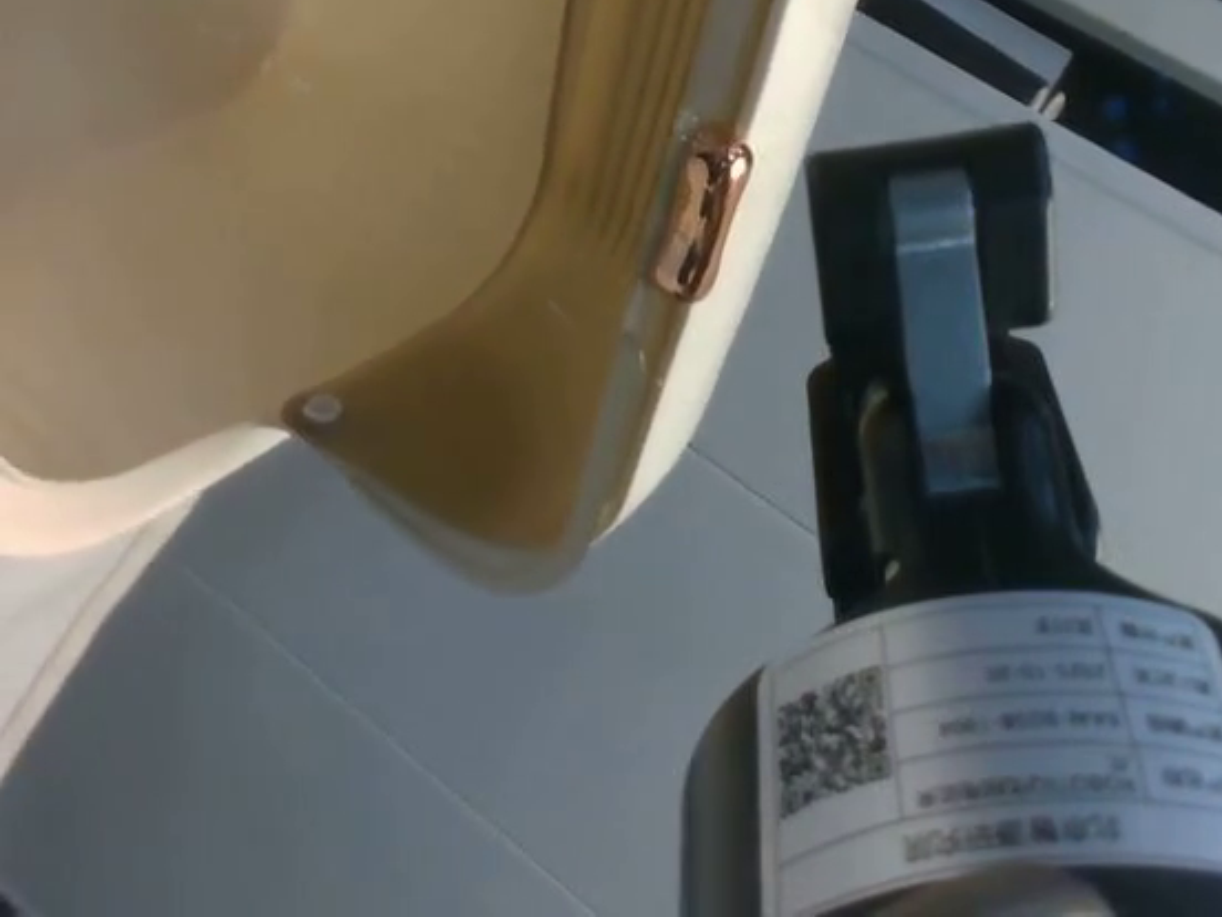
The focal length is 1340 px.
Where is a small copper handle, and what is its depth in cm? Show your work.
Pixel: (720, 162)
Endpoints: (673, 206), (730, 224)
Apparent size = √((730 - 673)² + (224 - 206)²) = 60 px
Actual size ≈ 1.3 cm
Distance = focal length · actual size / apparent size = 1340 · 1.3 / 60 = 29.0 cm
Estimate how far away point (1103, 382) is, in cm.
116.3
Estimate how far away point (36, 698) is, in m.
0.653
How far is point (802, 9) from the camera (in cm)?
27.5
